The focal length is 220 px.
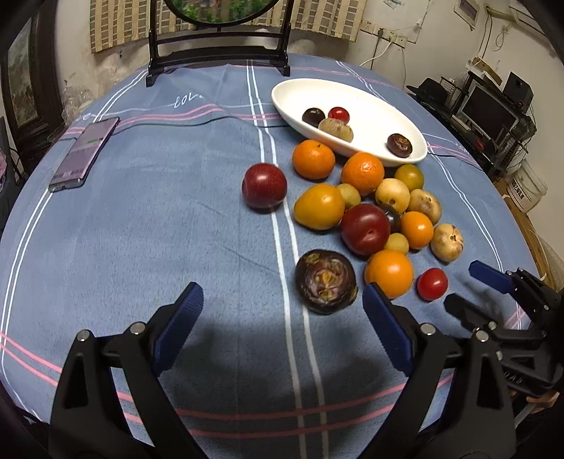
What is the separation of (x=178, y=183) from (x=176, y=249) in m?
0.073

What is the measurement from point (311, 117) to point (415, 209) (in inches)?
6.80

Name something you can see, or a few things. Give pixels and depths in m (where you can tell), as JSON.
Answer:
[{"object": "dark purple fruit", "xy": [326, 281], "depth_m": 0.133}, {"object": "white oval dish", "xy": [374, 106], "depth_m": 0.351}, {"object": "phone", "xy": [85, 154]}, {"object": "black cable", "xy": [219, 118]}, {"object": "monitor", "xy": [494, 109]}, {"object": "single red plum", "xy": [264, 185], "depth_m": 0.167}]

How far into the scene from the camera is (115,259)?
13.8 cm

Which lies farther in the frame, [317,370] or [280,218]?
[280,218]

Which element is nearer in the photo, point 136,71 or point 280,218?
point 280,218

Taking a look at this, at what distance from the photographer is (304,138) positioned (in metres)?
0.264

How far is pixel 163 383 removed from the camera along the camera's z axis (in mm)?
93

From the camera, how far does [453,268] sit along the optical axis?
17.8 centimetres

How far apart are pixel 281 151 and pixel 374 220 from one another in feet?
0.449

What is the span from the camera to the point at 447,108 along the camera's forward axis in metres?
0.904

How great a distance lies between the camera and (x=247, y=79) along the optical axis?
1.286 ft

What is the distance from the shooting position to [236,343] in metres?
0.121

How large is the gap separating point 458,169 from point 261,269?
0.404m

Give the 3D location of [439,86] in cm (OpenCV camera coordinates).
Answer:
(95.3, -82.9, 84.4)

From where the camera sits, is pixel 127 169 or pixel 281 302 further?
pixel 127 169

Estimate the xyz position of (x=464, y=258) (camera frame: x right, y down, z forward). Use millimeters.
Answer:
(218, 41, 188)

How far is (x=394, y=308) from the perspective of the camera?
0.269ft
